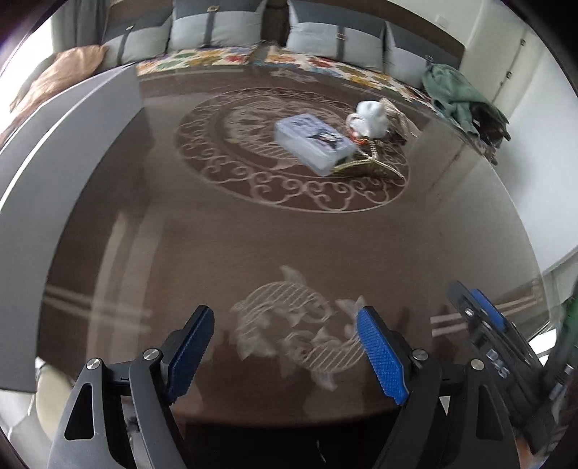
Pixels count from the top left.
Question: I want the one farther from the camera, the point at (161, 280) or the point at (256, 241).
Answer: point at (256, 241)

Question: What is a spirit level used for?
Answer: A spirit level is used to check whether a surface is perfectly horizontal or vertical.

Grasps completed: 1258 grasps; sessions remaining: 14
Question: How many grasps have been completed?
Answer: 1258 grasps

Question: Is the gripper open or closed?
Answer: The gripper is open.

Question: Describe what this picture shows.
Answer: A gripper with blue-lined fingers is in front of a shiny brown table with decorative patterns, which has a pale blue box and a few small items on it, with grey cushions behind.

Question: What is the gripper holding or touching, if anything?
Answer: The gripper isn't holding anything.

